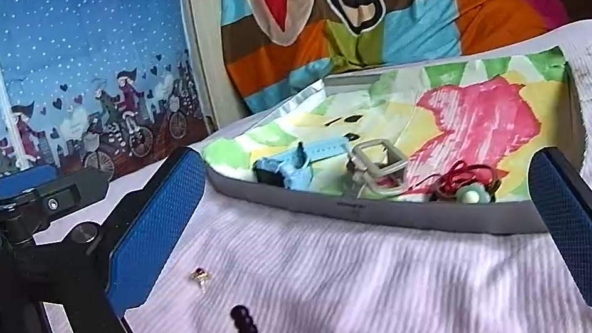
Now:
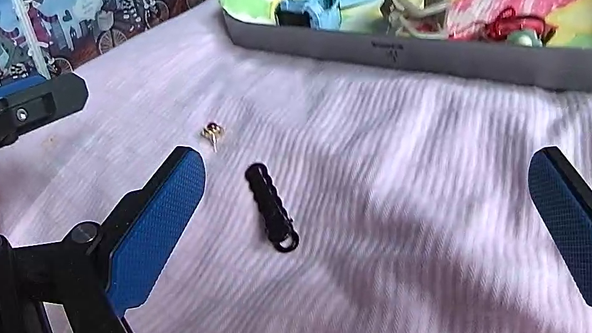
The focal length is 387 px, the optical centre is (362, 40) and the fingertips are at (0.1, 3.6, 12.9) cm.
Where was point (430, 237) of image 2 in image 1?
out of view
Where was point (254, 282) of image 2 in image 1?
out of view
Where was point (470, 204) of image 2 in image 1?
out of view
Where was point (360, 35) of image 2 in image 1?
[327, 196]
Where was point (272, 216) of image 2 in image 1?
out of view
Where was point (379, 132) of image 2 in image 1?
[341, 284]
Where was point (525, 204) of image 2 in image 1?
out of view
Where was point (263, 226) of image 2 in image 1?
out of view
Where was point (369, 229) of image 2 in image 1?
out of view
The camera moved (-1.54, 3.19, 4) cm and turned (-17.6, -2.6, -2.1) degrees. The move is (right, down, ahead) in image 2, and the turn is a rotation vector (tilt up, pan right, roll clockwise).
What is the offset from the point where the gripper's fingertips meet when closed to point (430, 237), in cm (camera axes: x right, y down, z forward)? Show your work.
Same point in image 1: out of view, so can't triangulate
Depth: about 14.1 cm
Right of the camera: about 2.8 cm
Down from the camera: about 8.0 cm
From the fingertips = (right, down, depth) - fingertips = (2.8, 8.0, 14.1) - (0.1, 3.6, 12.9) = (2.7, 4.4, 1.2) cm
Between the fingers? no
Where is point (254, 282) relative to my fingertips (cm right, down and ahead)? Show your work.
Same point in image 1: out of view, so can't triangulate
Depth: about 14.3 cm
Right of the camera: about -4.8 cm
Down from the camera: about 10.8 cm
From the fingertips = (right, down, depth) - fingertips = (-4.8, 10.8, 14.3) - (0.1, 3.6, 12.9) = (-4.9, 7.2, 1.4) cm
Between the fingers? no
